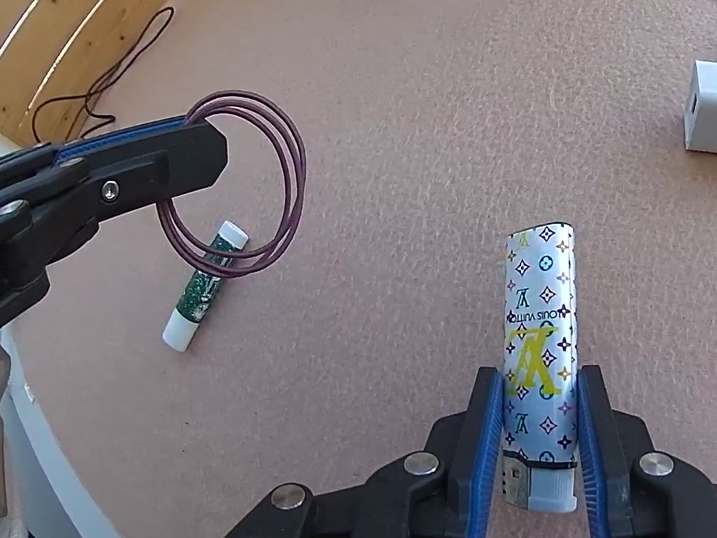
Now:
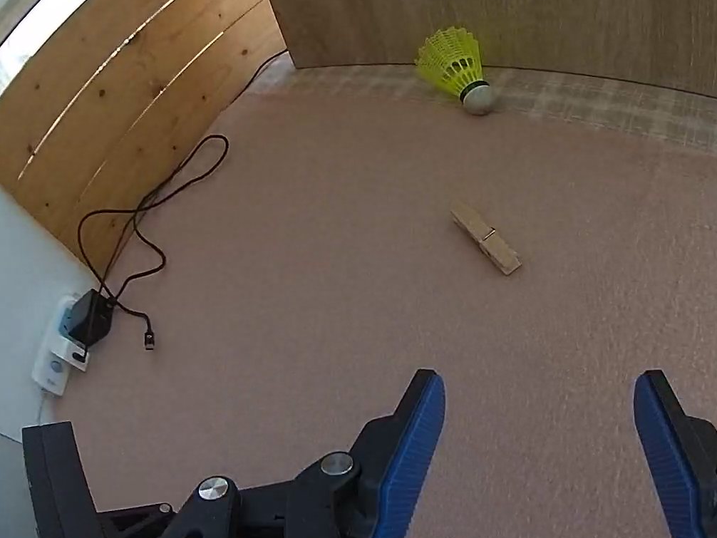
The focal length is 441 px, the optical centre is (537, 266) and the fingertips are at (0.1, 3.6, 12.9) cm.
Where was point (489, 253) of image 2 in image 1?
out of view
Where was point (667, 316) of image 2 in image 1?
out of view
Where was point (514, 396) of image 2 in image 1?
[439, 53]
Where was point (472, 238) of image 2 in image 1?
out of view
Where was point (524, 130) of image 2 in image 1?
out of view
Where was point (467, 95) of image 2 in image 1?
out of view
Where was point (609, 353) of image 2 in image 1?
[530, 8]
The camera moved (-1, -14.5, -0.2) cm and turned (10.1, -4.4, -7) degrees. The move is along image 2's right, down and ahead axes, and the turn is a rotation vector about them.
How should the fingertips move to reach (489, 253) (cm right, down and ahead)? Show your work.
In image 1: out of view, so can't triangulate
Depth ~ 26.3 cm
Right of the camera = (x - centre x) * depth / focal length = (489 - 537) * 26.3 / 441 = -2.9 cm
Down from the camera = (y - centre y) * depth / focal length = (253 - 266) * 26.3 / 441 = -0.8 cm
From the fingertips = (right, down, depth) - fingertips = (-2.9, -0.8, 26.3) - (0.1, 3.6, 12.9) = (-3.0, -4.4, 13.4) cm
Would the fingertips close on that exact spot? no
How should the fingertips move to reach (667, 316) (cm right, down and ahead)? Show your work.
In image 1: out of view, so can't triangulate
Depth ~ 23.4 cm
Right of the camera ~ 7.2 cm
Down from the camera ~ 2.8 cm
From the fingertips = (right, down, depth) - fingertips = (7.2, 2.8, 23.4) - (0.1, 3.6, 12.9) = (7.1, -0.8, 10.5) cm
Would the fingertips close on that exact spot? no
